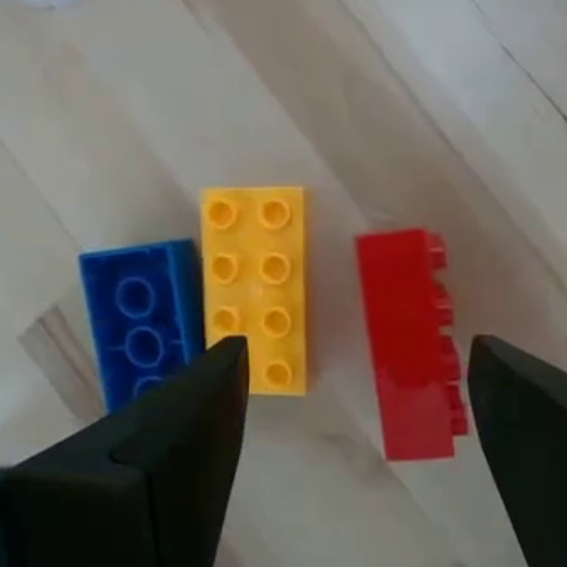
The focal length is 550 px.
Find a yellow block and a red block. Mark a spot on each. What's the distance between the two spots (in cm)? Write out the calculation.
Yellow block: pixel (253, 216), depth ≈ 16.2 cm
Red block: pixel (401, 256), depth ≈ 14.3 cm
Gap in the image plane ≈ 4.2 cm
Depth gap = 16.2 − 14.3 = 1.9 cm
Distance = √(gap in the image plane² + depth gap²) = √(4.2² + 1.9²) = 4.6 cm
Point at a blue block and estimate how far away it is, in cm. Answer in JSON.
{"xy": [143, 278], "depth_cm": 16.7}
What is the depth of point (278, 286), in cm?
16.2
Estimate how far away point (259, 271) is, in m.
0.160
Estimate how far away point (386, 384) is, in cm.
14.6
